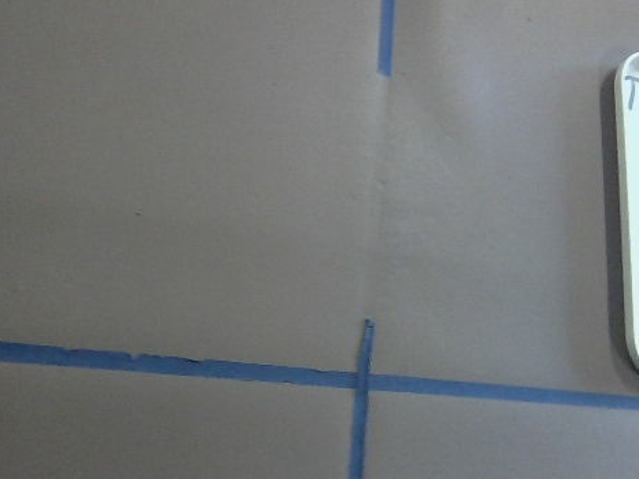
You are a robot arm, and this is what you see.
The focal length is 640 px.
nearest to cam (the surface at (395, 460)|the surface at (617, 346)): the surface at (395, 460)
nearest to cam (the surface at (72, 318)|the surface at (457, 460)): the surface at (72, 318)
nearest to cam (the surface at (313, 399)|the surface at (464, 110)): the surface at (313, 399)
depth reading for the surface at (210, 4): 0.403 m
